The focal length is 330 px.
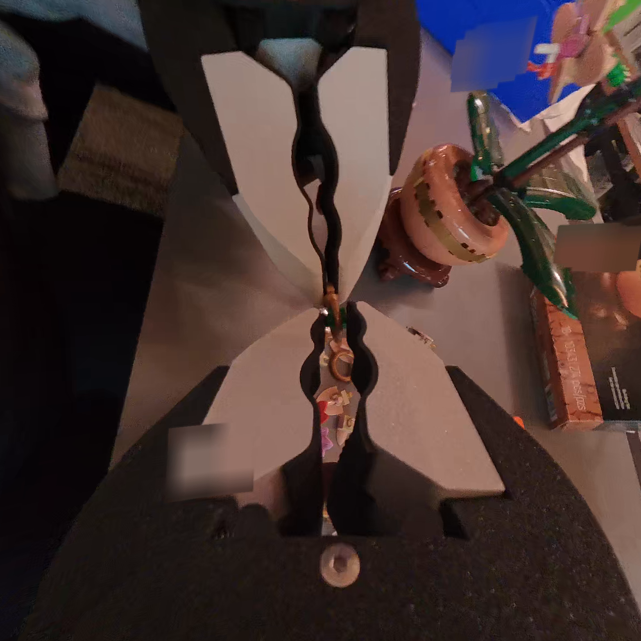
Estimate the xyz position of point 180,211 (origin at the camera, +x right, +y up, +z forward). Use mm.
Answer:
(-73, 56, 182)

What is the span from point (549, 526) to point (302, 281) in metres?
0.11

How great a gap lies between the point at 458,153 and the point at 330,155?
0.13m

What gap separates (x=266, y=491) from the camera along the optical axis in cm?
6.4

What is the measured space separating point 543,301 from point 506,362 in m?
0.07

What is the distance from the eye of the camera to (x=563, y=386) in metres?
0.27

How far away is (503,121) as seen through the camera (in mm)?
503

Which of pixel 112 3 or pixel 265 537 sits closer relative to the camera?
pixel 265 537

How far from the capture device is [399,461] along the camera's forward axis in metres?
0.07

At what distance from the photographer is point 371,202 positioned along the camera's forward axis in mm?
131

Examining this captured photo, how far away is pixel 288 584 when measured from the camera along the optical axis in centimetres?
4.6

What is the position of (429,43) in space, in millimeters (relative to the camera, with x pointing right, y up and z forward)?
(144, 356, 437)

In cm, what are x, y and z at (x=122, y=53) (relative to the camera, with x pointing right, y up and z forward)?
(-12.2, 16.5, 22.4)

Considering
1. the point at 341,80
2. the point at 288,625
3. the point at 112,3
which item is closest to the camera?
the point at 288,625

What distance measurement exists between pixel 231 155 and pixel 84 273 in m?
0.20

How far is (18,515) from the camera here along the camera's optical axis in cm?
20.1

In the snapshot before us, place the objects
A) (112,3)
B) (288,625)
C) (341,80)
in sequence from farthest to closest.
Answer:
(112,3) → (341,80) → (288,625)

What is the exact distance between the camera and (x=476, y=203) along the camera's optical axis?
0.676 ft

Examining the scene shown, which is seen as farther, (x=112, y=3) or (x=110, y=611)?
(x=112, y=3)

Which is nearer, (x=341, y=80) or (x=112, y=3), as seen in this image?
(x=341, y=80)

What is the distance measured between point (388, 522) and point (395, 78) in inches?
7.77

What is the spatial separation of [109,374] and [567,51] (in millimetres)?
330

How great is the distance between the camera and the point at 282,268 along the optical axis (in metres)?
0.14
